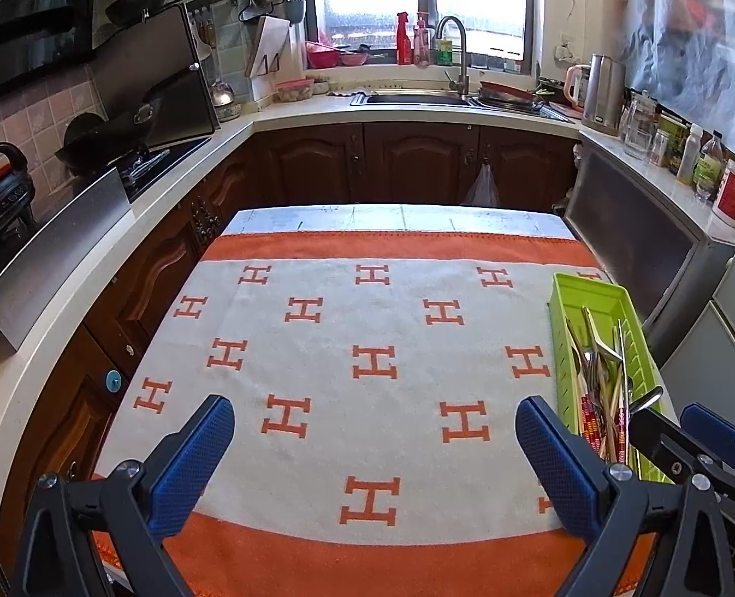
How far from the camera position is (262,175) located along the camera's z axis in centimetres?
104.1

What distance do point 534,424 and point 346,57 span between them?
5.267ft

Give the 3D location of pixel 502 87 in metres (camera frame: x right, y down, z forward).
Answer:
(0.487, -0.772, 0.974)

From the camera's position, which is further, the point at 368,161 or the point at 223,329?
the point at 368,161

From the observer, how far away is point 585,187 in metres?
0.884

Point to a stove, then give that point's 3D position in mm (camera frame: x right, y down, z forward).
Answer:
(143,157), at (-597, -379, 695)

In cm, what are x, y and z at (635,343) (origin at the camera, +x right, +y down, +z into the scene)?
(32.5, 5.3, 31.0)

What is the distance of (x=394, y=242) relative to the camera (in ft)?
1.726

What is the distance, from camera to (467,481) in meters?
0.254

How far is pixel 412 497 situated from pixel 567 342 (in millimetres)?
218

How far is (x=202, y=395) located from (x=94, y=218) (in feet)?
1.212

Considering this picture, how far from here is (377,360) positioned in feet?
1.178

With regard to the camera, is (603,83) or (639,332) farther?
(603,83)

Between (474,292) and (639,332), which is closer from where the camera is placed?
(639,332)

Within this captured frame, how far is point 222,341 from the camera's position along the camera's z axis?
1.268 feet

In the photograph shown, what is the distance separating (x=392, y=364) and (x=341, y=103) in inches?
38.41

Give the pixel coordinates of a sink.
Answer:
(415, 98)

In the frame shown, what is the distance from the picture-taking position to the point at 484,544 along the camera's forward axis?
0.683ft

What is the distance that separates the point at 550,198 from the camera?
3.417 feet

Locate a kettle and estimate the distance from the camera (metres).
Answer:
(604, 89), 0.764 metres

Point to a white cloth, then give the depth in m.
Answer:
[373, 327], 0.396 m
